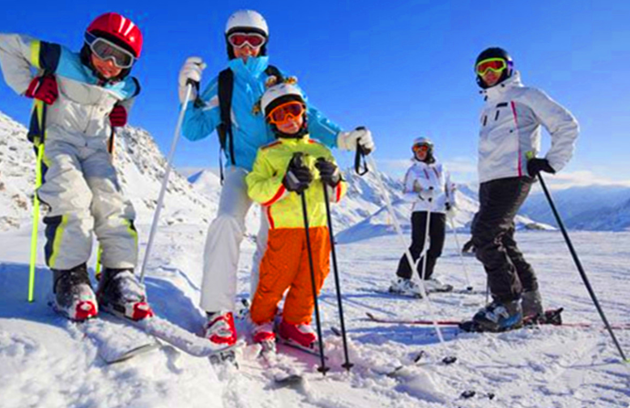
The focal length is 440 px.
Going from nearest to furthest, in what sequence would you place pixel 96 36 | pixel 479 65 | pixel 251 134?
pixel 96 36 → pixel 251 134 → pixel 479 65

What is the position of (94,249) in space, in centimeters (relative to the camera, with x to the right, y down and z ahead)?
(-348, 71, 686)

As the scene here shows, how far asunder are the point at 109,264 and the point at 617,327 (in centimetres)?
450

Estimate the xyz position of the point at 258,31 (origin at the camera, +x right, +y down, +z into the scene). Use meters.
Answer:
(-0.51, -1.54, 3.90)

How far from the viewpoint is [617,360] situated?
3.29 m

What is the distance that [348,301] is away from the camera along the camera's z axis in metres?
5.93

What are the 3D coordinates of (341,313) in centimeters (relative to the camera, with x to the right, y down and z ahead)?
(19, 77, 307)

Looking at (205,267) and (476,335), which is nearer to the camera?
(205,267)

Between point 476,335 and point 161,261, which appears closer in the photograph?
point 476,335

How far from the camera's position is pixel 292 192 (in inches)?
135

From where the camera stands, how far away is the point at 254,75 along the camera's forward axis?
392 centimetres

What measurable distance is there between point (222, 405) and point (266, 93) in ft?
7.72

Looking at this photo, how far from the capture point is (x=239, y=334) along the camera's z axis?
357cm

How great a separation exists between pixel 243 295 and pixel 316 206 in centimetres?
293

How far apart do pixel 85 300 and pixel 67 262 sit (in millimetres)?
324

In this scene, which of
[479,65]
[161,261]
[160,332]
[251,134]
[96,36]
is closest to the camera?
[160,332]

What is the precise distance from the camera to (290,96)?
352 centimetres

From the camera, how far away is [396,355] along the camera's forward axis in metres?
3.28

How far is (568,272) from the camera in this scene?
8358 mm

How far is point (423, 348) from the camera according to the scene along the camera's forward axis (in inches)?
143

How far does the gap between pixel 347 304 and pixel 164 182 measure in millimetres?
2893

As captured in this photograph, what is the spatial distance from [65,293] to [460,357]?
111 inches

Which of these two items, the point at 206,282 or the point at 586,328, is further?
the point at 586,328
